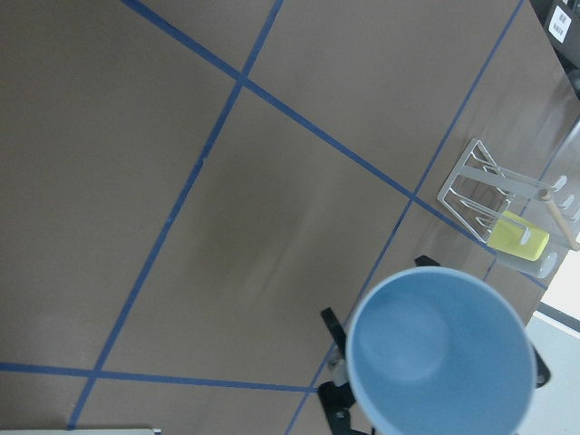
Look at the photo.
Of point x=486, y=205 and point x=226, y=70, is the latter farther from the camera?
Answer: no
Q: distance between point x=226, y=70 and point x=486, y=205?
Answer: 62.2 cm
Distance of point x=278, y=195 from the lens?
Answer: 55.4 cm
Is point x=101, y=70 or is point x=376, y=166 the farther one from the camera?
Answer: point x=376, y=166
From where this photo was taken, how far away is point x=222, y=415?
Answer: 61.6 cm
Checking: how far is point x=266, y=344 from my camera right now?
Answer: 62.5 cm
Work out how far point x=266, y=344 is from point x=222, y=415.
Answer: 12.0 cm
Checking: how far is point x=376, y=166 from point x=278, y=195?
Answer: 17.7 cm
